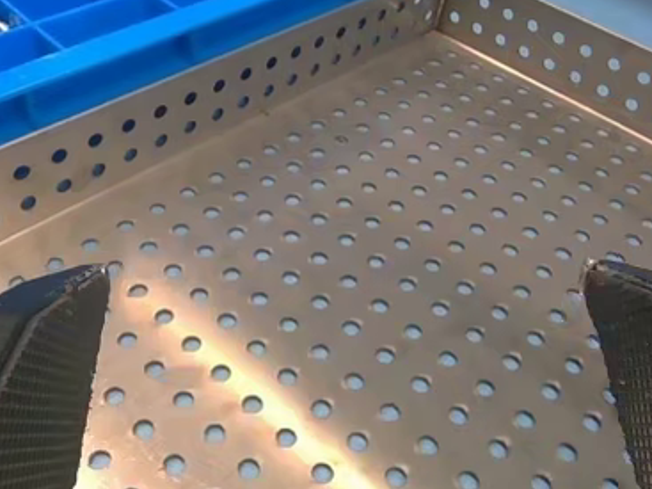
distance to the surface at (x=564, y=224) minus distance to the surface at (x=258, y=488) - 10.5 cm
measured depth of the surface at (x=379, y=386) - 24.7 cm
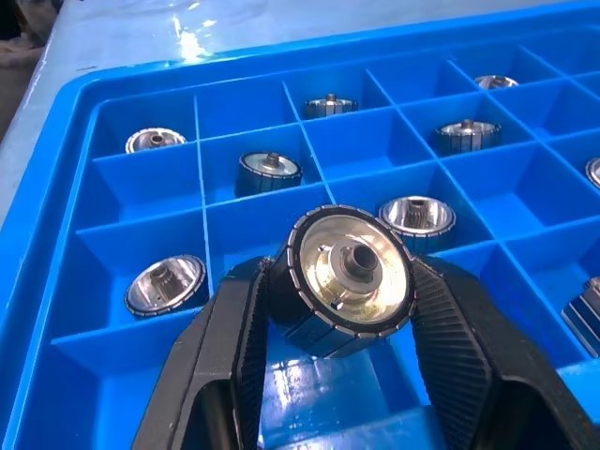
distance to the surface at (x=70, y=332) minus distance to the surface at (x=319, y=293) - 3.2 cm
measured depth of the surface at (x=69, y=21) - 39.9 cm
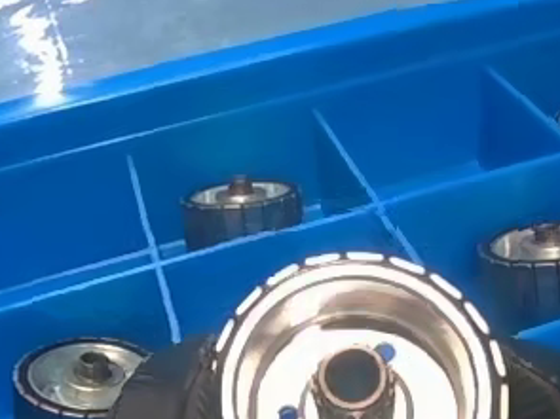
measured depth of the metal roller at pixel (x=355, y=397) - 8.6 cm
